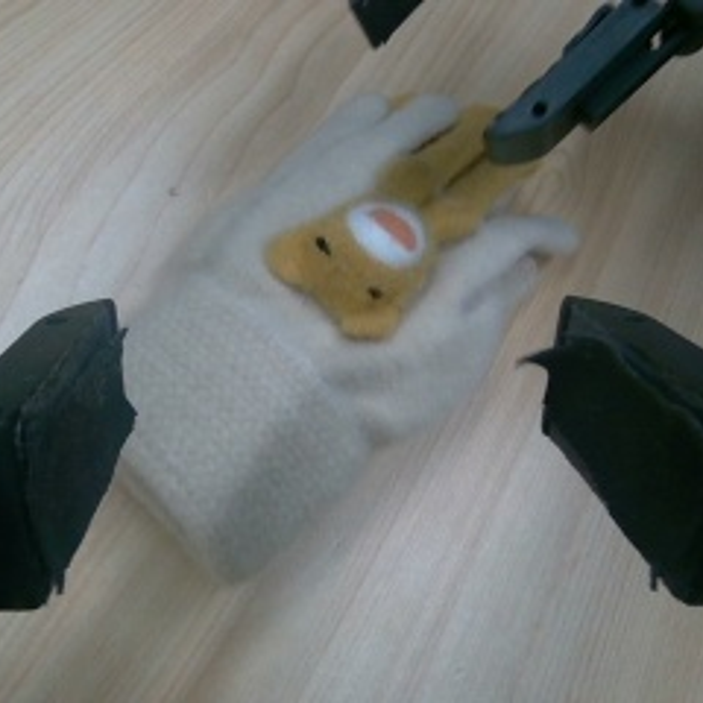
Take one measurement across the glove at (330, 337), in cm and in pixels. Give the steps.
True size ≈ 8.5 cm
Endpoints: (224, 211), (411, 433)
Apparent size = √((411 - 224)² + (433 - 211)²) = 290 px
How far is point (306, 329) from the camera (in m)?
0.17
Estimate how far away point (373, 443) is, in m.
0.17
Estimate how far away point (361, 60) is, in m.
0.28
